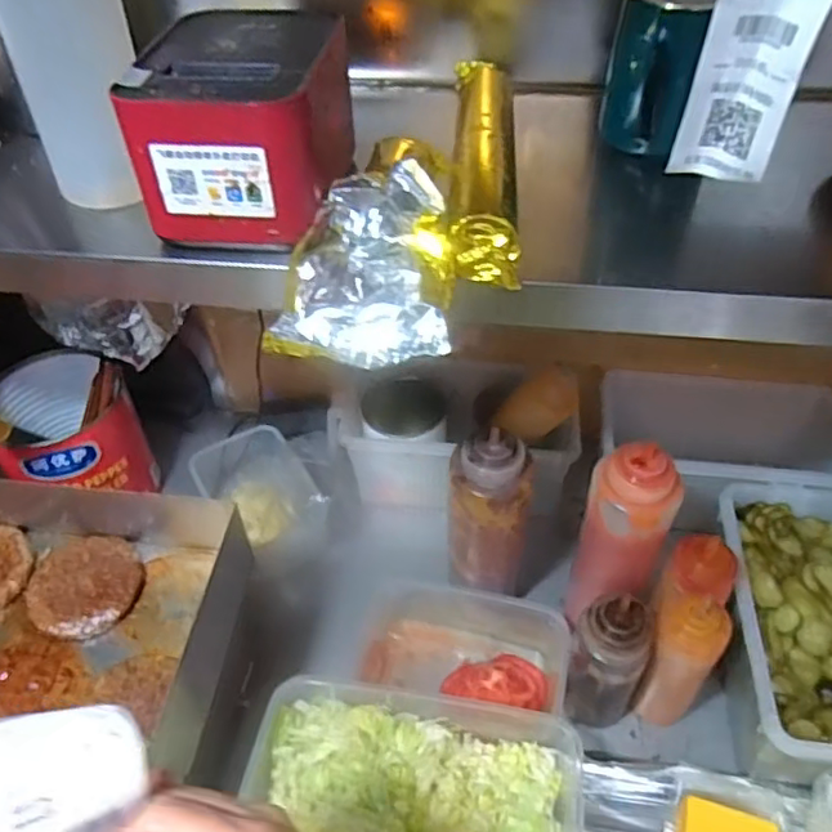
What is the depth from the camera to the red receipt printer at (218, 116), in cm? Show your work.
Edges: (118, 126), (354, 126)
Real size across the line of sight: about 15.9 cm
Size in pixels = 354 - 118 = 236 px
Focal length: about 730 px
Distance from the camera = focal length * real size / size in pixels = 730 * 15.9 / 236 = 49.2 cm
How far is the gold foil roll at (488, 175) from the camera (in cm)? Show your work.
Edges: (476, 60), (487, 285)
Real size across the line of sight: about 16.1 cm
Size in pixels = sqrt((487 - 476)^2 + (285 - 60)^2) = 225 px
Distance from the camera = focal length * real size / size in pixels = 730 * 16.1 / 225 = 52.2 cm
